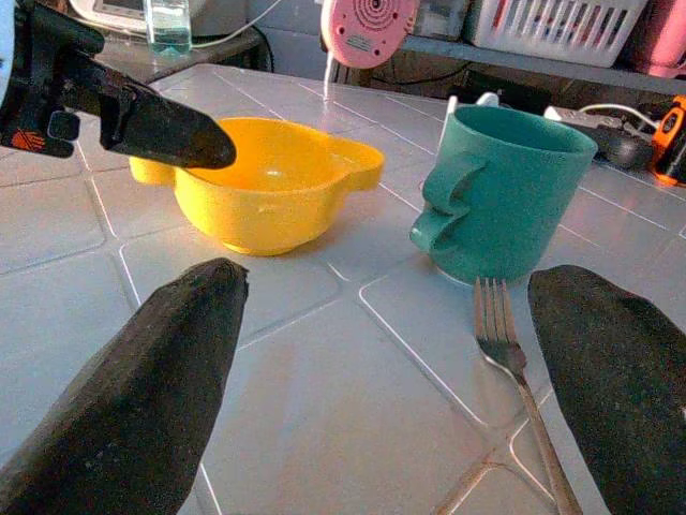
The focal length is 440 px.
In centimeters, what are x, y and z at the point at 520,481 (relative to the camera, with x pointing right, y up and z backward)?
(6.7, -8.8, -16.4)

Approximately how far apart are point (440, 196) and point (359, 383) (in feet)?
0.31

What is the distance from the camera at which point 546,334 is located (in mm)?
97

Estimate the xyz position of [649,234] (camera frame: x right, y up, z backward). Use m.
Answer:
(0.266, 0.013, -0.376)

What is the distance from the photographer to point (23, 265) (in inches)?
8.87

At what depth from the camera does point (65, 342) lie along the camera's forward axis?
0.614ft

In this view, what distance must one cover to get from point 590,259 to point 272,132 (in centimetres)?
24.8

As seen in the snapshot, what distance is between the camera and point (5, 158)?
1.078ft

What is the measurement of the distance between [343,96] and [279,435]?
21.65 inches

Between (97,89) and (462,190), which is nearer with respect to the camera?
(97,89)

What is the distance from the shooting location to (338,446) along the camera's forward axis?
0.16 metres

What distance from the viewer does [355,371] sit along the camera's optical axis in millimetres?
197

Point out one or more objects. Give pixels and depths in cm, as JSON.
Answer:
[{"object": "fork", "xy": [500, 322], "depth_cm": 23.3}]

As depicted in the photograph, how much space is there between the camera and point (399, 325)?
0.23 metres

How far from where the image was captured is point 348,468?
15.8 cm

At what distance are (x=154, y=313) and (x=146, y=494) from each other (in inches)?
1.03

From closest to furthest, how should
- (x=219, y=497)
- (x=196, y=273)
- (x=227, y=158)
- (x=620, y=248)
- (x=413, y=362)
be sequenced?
(x=196, y=273) → (x=219, y=497) → (x=413, y=362) → (x=227, y=158) → (x=620, y=248)

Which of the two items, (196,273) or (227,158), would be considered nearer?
(196,273)
